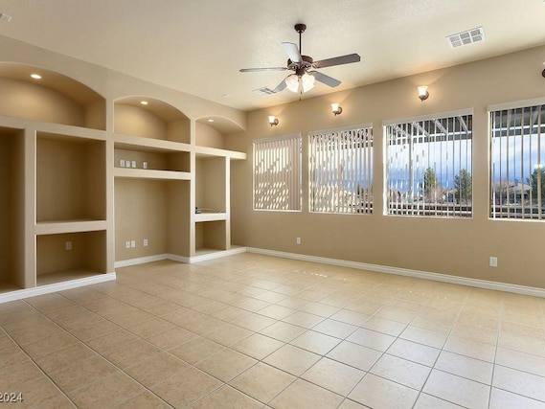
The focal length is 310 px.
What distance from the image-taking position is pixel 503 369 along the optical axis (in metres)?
2.44

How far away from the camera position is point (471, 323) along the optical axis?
10.8 feet

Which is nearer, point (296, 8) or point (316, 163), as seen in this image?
point (296, 8)

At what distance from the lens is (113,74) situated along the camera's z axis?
4.98 m

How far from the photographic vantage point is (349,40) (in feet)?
13.1

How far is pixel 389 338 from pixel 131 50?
4.78 meters

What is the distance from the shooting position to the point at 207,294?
4.27 meters

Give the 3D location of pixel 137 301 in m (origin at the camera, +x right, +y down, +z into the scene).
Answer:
(-1.74, 1.25, 4.00)

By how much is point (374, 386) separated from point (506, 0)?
3867 millimetres

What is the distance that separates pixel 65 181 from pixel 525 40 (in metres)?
7.01

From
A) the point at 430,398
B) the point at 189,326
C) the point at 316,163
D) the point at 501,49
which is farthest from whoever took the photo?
the point at 316,163

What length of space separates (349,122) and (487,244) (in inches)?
120

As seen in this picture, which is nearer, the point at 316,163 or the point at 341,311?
the point at 341,311

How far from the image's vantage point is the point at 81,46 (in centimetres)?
416

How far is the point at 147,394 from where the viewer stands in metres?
2.15

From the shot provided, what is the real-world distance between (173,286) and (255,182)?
344 centimetres

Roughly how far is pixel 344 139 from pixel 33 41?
16.3 feet

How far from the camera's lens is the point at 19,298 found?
409 cm

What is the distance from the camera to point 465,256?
468 cm

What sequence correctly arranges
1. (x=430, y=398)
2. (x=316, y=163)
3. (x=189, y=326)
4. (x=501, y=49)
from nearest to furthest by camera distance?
(x=430, y=398) < (x=189, y=326) < (x=501, y=49) < (x=316, y=163)

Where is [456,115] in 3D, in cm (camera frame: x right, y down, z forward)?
(283, -137, 473)

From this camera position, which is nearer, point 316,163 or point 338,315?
point 338,315

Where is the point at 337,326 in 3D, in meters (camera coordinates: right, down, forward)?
(0.69, 1.28, 3.24)
